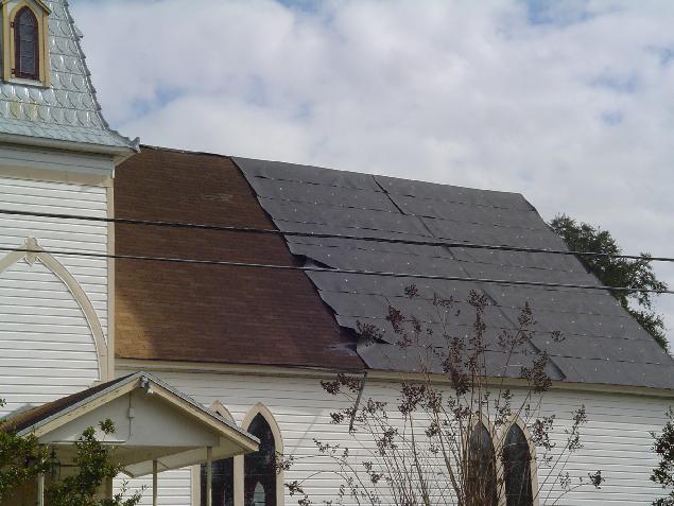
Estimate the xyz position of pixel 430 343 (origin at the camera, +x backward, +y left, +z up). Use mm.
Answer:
(-24984, -1922, -1857)

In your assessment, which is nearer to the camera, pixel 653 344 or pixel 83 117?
pixel 83 117

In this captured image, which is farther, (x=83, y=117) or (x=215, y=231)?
(x=215, y=231)

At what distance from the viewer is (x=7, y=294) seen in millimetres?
19938

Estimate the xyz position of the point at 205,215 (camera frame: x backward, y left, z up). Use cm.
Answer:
(-2650, 287, 81)

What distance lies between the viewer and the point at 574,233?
1885 inches

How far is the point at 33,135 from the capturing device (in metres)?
20.2

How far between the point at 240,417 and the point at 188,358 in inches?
59.9

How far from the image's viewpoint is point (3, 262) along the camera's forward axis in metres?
20.0

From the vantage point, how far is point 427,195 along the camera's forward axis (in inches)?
1240

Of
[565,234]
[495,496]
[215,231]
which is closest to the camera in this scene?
[495,496]

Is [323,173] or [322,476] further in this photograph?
[323,173]

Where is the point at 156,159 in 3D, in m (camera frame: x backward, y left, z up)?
(-27.80, 4.13, 2.14)

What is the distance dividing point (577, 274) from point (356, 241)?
6822 millimetres

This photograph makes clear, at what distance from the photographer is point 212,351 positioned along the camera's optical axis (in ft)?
72.7

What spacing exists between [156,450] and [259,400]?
4.87 meters

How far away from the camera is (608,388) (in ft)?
88.2

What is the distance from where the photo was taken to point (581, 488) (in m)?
26.2

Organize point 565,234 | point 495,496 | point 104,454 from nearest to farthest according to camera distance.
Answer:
point 104,454 < point 495,496 < point 565,234

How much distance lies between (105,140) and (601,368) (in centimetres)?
1249

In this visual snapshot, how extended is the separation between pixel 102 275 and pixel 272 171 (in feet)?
29.4

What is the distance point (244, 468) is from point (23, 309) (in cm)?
524

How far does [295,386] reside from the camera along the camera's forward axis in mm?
23031
